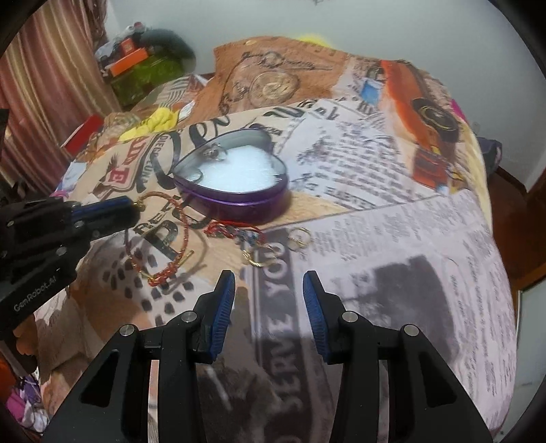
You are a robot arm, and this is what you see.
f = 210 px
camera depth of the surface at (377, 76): 44.2 cm
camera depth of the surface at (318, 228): 16.2 cm
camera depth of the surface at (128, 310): 12.0 cm
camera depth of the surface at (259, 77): 43.6 cm
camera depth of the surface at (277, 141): 22.9 cm
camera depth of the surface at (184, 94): 78.2 cm
